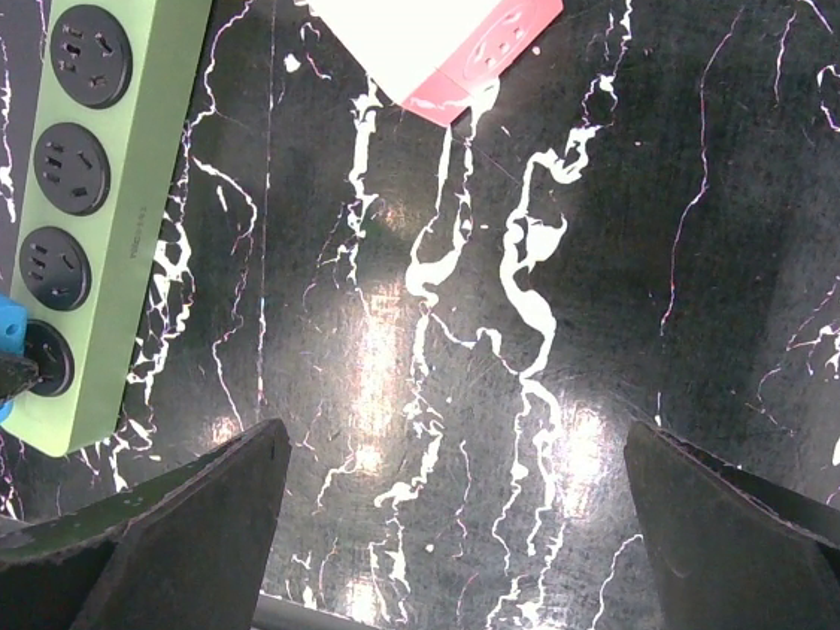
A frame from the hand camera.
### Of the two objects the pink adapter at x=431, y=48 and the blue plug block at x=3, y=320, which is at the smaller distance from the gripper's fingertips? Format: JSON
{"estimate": "pink adapter"}

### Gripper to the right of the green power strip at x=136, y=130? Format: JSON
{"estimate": true}

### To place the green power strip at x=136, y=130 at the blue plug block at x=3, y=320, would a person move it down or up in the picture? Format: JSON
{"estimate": "down"}

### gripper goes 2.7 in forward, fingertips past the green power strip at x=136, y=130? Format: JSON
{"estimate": false}

